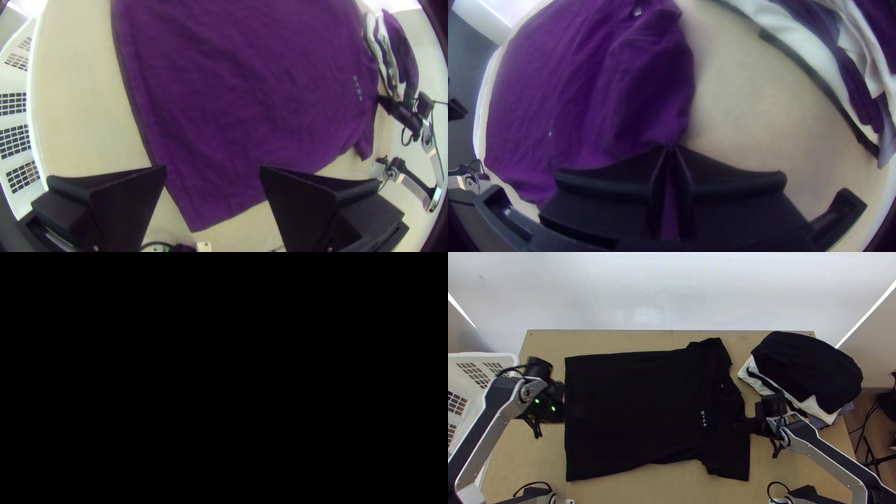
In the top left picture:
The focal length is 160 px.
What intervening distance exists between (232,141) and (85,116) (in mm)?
223

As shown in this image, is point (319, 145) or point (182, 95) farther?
point (319, 145)

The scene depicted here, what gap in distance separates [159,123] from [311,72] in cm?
26.5

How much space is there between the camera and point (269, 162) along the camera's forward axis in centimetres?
24.0

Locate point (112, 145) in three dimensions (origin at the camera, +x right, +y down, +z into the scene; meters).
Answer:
(-0.144, 0.023, 0.198)

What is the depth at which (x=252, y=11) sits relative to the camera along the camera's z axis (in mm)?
203

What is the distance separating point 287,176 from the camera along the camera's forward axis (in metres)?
0.074

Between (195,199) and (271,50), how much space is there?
0.833 ft

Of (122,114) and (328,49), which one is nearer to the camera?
(122,114)

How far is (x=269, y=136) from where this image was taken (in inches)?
9.22

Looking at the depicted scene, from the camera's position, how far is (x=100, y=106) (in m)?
0.187

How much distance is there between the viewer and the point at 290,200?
0.230 ft

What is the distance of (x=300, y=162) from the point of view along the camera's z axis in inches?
9.90

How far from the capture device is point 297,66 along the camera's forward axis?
0.750 feet

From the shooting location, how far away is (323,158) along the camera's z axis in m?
0.261

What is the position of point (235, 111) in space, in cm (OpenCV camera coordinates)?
(3.1, -2.4, 21.9)

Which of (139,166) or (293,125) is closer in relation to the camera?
(139,166)

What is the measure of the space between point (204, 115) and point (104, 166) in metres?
0.171

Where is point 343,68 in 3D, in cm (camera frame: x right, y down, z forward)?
(29.8, -13.8, 25.6)

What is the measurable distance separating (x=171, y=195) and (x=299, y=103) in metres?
0.250

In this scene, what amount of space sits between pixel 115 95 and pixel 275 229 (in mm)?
386
